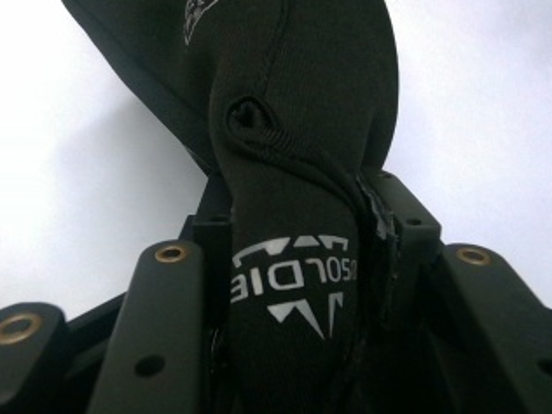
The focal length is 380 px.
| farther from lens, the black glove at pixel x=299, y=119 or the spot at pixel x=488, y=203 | the spot at pixel x=488, y=203 |
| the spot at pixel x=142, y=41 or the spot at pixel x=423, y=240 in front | the spot at pixel x=423, y=240 |
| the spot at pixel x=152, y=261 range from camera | 7.4cm |
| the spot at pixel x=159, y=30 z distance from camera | 11.4cm |
